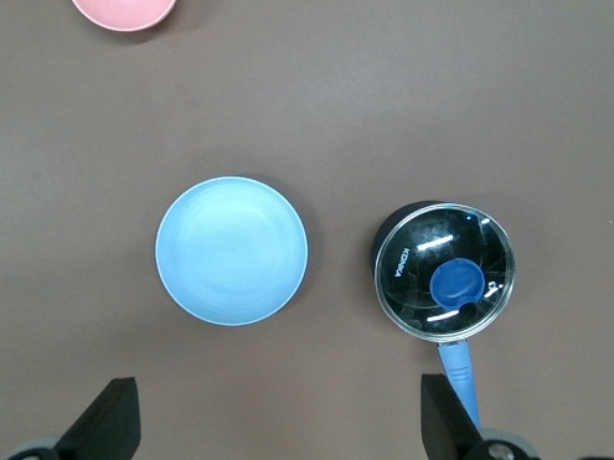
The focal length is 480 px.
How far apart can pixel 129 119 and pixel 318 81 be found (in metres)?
0.254

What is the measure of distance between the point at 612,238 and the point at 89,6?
29.52 inches

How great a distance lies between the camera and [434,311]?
0.587 meters

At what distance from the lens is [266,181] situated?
0.644 meters

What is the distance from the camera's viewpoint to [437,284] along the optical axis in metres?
0.562

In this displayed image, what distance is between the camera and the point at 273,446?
2.314 ft

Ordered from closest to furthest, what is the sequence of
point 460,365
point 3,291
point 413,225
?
1. point 413,225
2. point 460,365
3. point 3,291

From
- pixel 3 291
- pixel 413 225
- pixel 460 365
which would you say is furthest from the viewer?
pixel 3 291

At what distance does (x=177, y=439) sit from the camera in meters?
0.704

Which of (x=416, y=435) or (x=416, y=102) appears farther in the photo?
(x=416, y=435)

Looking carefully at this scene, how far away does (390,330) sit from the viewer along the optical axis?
678mm

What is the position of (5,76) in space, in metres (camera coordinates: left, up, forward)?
(0.394, 0.201, 0.618)

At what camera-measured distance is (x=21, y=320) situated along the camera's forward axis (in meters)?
0.676

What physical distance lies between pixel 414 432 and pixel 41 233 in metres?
0.594

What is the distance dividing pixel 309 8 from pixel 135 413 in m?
0.569

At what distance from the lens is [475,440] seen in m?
0.115

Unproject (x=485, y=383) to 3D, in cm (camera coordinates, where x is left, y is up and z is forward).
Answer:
(-25.5, -21.9, 68.9)

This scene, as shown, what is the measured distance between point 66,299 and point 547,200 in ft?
2.220

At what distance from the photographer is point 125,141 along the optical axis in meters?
0.634

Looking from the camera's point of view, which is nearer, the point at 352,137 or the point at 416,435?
the point at 352,137

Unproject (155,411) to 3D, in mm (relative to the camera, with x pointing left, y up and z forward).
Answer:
(217, -259, 697)

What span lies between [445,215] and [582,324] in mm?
289
